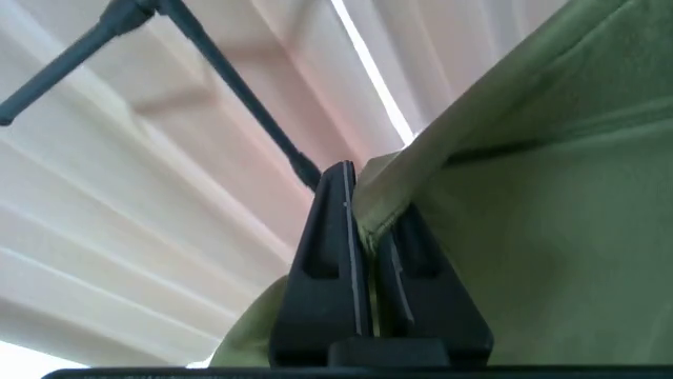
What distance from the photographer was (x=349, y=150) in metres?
0.764

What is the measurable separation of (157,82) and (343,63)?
304 millimetres

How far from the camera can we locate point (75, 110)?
0.575 m

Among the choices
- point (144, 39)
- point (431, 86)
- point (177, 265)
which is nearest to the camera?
point (144, 39)

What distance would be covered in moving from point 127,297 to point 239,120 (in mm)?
709

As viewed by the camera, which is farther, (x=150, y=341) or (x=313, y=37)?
(x=150, y=341)

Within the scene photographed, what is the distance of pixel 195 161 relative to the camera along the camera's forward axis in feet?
2.161

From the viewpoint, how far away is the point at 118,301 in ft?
3.306

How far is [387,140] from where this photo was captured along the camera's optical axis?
0.709 m

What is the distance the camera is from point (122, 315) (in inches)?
41.97

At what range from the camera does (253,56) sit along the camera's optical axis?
548mm

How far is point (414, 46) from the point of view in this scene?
1.935 feet

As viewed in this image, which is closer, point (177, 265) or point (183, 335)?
point (177, 265)

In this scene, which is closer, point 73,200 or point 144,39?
point 144,39

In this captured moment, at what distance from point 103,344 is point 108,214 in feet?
2.421

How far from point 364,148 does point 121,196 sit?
1.706ft

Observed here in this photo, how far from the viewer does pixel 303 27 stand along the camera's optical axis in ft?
1.749

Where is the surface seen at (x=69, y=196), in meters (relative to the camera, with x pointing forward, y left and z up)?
(0.703, 0.536, -0.017)

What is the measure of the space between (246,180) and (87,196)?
1.075ft

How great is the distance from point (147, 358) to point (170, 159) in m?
1.066

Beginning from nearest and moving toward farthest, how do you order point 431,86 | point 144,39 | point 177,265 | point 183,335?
point 144,39
point 431,86
point 177,265
point 183,335

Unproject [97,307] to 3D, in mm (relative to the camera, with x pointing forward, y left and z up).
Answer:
(1023, 700, -359)

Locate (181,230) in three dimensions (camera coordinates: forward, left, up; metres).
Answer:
(0.807, 0.352, -0.098)
